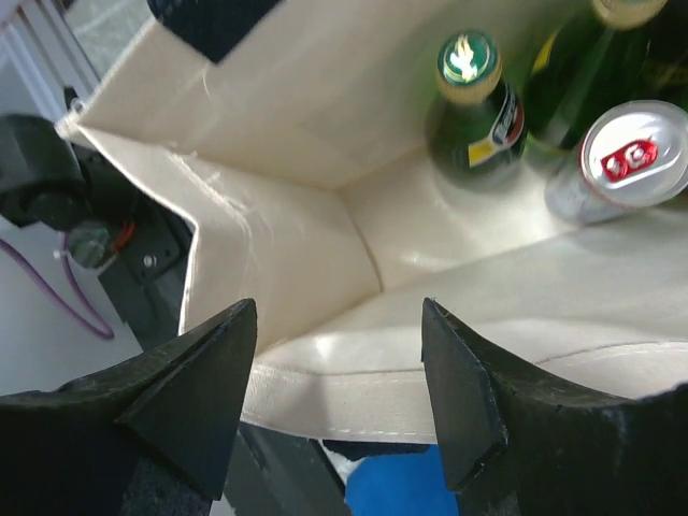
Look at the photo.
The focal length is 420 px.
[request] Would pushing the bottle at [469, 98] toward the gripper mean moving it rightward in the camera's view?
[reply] no
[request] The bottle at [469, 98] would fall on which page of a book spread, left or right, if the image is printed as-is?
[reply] right
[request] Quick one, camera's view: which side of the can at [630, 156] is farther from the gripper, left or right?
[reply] right
